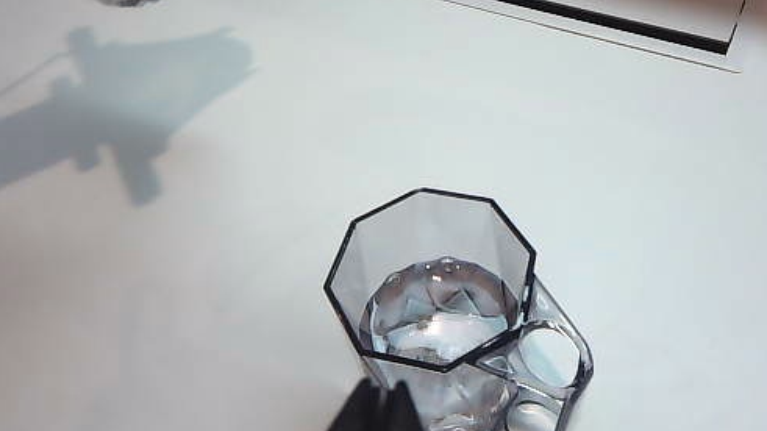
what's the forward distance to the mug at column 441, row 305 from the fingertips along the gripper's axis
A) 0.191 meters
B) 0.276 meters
A
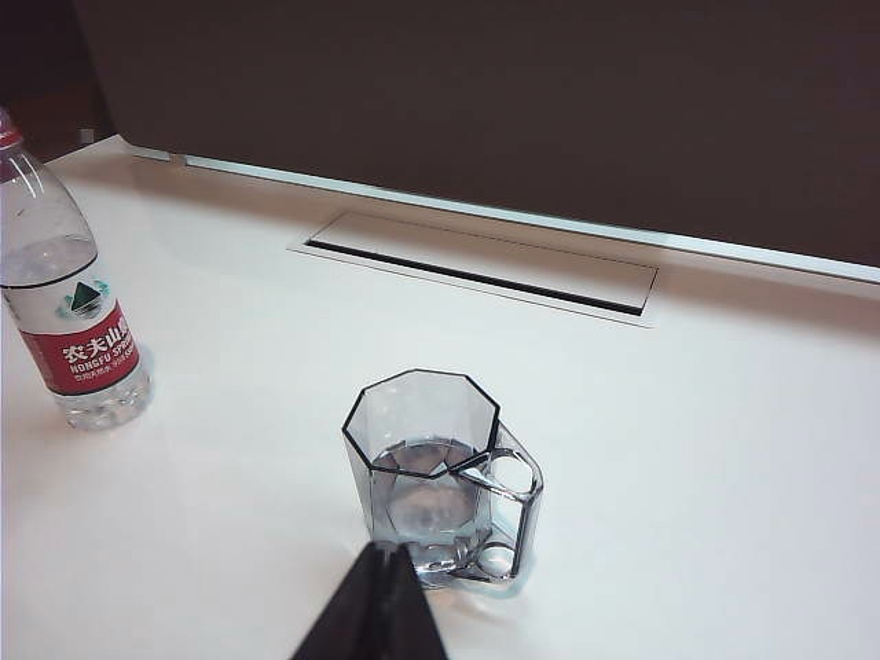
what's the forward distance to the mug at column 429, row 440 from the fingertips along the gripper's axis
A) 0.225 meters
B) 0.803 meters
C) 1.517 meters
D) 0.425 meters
A
